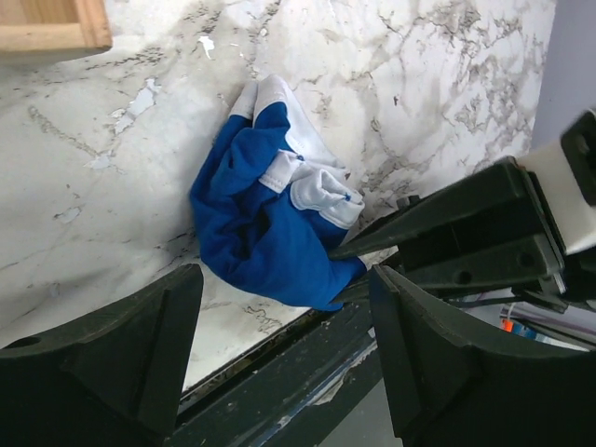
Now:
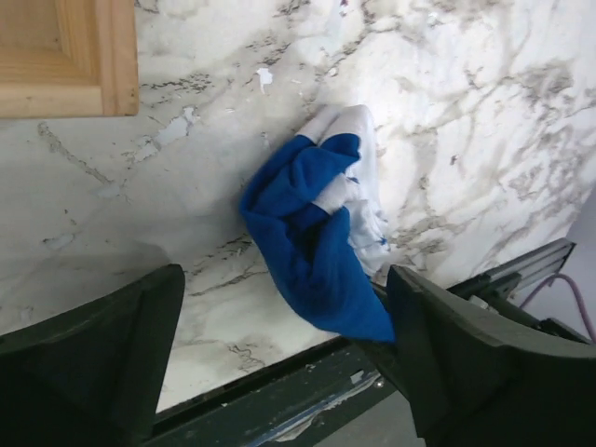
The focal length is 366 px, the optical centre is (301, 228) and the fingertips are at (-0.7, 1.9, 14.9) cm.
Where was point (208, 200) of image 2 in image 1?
[187, 162]
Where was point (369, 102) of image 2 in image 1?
[303, 56]
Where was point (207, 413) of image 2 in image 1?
[241, 382]
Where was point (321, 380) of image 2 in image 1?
[340, 337]
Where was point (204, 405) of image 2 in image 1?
[237, 375]
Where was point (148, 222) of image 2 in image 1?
[140, 188]
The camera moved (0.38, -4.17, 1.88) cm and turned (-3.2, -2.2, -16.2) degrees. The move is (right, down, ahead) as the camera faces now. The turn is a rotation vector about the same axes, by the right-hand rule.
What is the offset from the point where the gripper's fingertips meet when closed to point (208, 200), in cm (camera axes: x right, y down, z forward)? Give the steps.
Same point in image 1: (187, 162)
Lens distortion: small
With the camera's turn undone = (187, 162) rotated by (3.2, 2.2, 16.2) degrees = (226, 114)
Disparity in y = 114 - 200 = -86 px
Pixels from centre = 114 - 228 = -114 px
Depth = (focal length · move down - pixels from centre · move ahead) / disparity = (366 · (-4.17) - (-114) · 1.88) / (-86) = (-1526.22 - (-214.32)) / (-86) = -1311.9 / (-86) = 15.3 cm
Right of the camera = (x - centre x) · depth / focal length = (208 - 301) · 15.3 / 366 = -3.9 cm
Down from the camera = (y - centre y) · depth / focal length = (200 - 228) · 15.3 / 366 = -1.2 cm
From the fingertips = (right, down, depth) - fingertips = (-3.9, -1.2, 15.3) - (-0.7, 1.9, 14.9) = (-3.2, -3.1, 0.4) cm
Would closing now pinch that exact spot? no
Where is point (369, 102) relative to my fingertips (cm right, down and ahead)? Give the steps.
Same point in image 1: (303, 56)
Lens distortion: small
With the camera's turn undone = (303, 56) rotated by (3.2, 2.2, 16.2) degrees = (370, 40)
Disparity in y = 40 - 102 = -62 px
Pixels from centre = 40 - 228 = -188 px
Depth = (focal length · move down - pixels from centre · move ahead) / disparity = (366 · (-4.17) - (-188) · 1.88) / (-62) = (-1526.22 - (-353.44)) / (-62) = -1172.78 / (-62) = 18.9 cm
Right of the camera = (x - centre x) · depth / focal length = (369 - 301) · 18.9 / 366 = 3.5 cm
Down from the camera = (y - centre y) · depth / focal length = (102 - 228) · 18.9 / 366 = -6.5 cm
From the fingertips = (right, down, depth) - fingertips = (3.5, -6.5, 18.9) - (-0.7, 1.9, 14.9) = (4.2, -8.4, 4.0) cm
Would closing now pinch that exact spot? no
